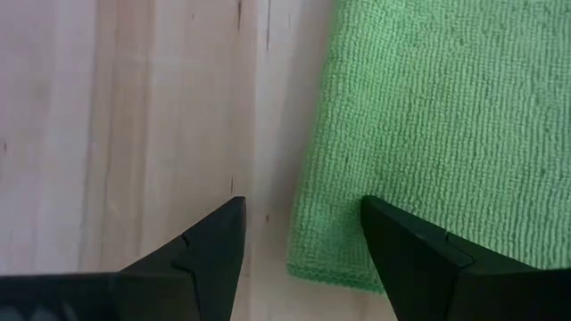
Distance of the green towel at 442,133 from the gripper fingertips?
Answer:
55 mm
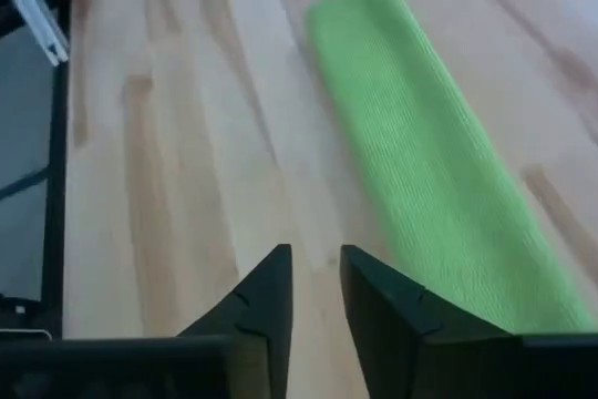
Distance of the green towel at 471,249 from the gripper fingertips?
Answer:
121 mm
